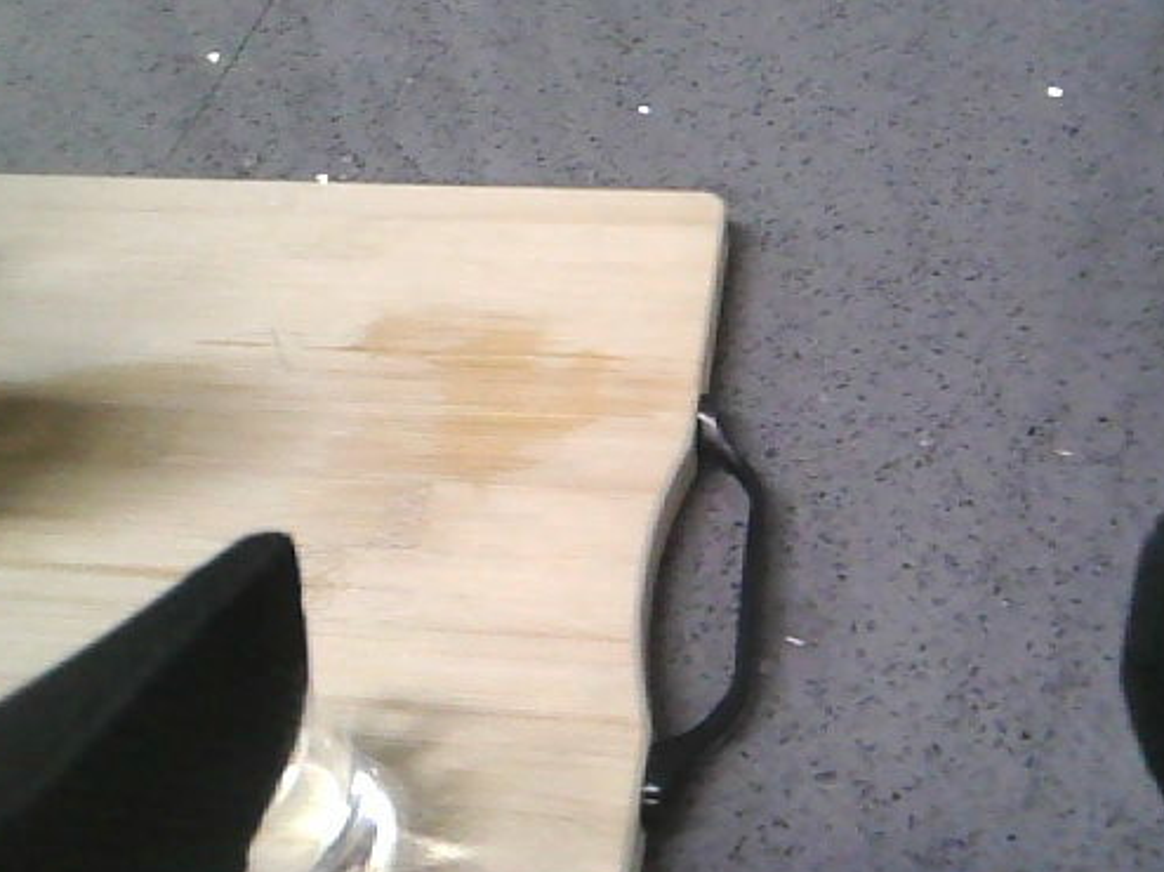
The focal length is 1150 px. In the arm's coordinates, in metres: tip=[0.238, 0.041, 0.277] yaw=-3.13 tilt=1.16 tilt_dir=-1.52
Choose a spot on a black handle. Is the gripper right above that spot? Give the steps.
Black handle: pixel (752, 566)
Going straight down, the gripper lands: below the image
Gap right in the image ≈ -0.011 m
Gap up in the image ≈ 0.099 m
Image right, in the arm's axes = (cos(yaw), sin(yaw)) = (cos(-3.13), sin(-3.13)) = (-1.000, -0.012)
Image up, in the arm's axes = (-sin(yaw), cos(yaw)) = (0.012, -1.000)
Move = gap right * image right + gap up * image up = -0.011 * (-1.000, -0.012) + 0.099 * (0.012, -1.000) = (0.012, -0.099) m
Target = tip + move = (0.238, 0.041) + (0.012, -0.099) = (0.250, -0.058) m
Length of the move = sqrt(0.012^2 + (-0.099)^2) = 0.100 m
Lined up (within 0.02 m)? 0.100 >= 0.02, so no
